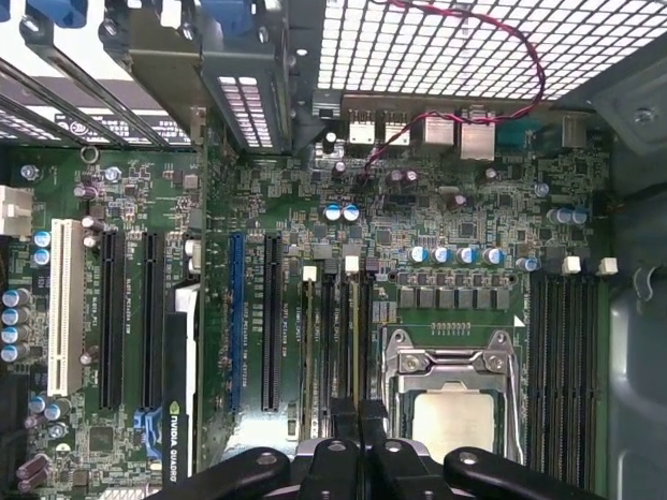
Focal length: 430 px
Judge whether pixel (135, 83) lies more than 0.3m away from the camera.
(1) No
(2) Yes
(1)
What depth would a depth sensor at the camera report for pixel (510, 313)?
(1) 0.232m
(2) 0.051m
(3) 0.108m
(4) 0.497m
(1)
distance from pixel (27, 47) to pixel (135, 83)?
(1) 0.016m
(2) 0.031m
(2)
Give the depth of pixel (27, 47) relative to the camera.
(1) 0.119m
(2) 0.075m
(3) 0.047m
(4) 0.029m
(1)
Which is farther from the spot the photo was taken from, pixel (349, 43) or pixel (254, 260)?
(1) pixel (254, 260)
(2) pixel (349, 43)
(1)
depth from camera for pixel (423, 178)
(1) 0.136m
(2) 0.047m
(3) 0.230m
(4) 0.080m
(3)
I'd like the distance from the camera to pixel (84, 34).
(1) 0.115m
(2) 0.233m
(1)
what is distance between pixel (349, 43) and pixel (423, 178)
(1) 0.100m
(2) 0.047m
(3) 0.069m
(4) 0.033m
(1)
